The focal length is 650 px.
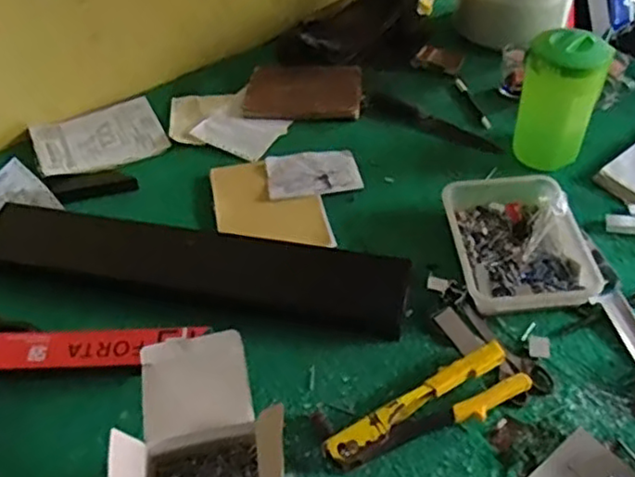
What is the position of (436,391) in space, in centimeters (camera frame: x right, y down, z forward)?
(14.1, 18.1, 77.5)

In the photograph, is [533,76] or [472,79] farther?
[472,79]

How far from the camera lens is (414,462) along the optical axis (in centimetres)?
73.8

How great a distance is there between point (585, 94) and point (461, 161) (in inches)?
8.61

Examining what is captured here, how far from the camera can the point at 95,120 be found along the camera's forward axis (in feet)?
3.92

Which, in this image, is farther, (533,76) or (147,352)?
(533,76)

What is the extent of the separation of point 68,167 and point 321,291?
506 mm

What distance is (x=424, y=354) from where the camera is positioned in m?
0.83

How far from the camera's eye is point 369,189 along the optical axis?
1.04 metres

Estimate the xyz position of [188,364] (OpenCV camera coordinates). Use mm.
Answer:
(-141, 138, 717)

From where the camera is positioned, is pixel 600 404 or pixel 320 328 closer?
pixel 600 404

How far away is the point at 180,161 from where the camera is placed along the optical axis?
109.7 cm

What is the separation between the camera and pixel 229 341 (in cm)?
72.4

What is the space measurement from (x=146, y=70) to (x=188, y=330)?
63.9 centimetres

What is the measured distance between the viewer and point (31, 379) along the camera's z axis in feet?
2.63

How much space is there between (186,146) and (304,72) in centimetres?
27.1

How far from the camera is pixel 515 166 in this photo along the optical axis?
3.459 ft

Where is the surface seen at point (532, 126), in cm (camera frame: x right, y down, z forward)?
(33.8, -17.6, 102.8)

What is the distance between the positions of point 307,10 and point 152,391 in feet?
3.05

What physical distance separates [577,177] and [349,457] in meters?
0.59

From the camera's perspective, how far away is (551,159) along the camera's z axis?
105.3 centimetres

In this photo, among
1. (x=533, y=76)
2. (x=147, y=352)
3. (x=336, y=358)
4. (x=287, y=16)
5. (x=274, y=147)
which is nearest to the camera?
(x=147, y=352)

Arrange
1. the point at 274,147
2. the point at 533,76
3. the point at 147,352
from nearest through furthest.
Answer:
1. the point at 147,352
2. the point at 533,76
3. the point at 274,147
